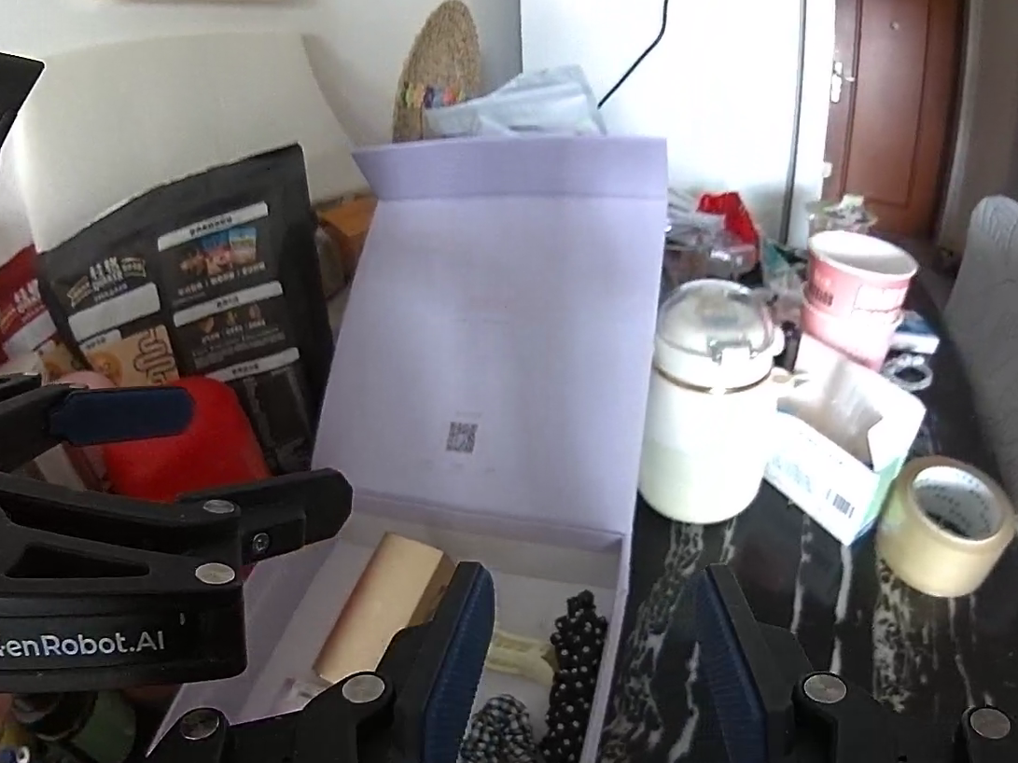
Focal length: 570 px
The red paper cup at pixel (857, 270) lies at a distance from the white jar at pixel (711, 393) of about 15.0 cm.
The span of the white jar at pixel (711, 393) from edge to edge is 8.5 cm.
